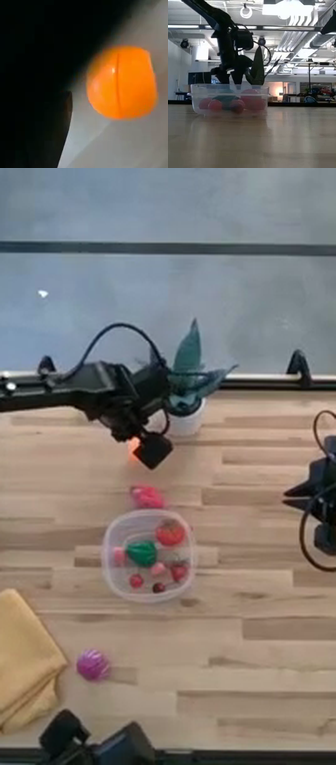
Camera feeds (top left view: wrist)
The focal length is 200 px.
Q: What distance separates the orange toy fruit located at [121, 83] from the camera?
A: 12.2 centimeters.
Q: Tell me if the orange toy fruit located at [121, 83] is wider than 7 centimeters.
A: No.
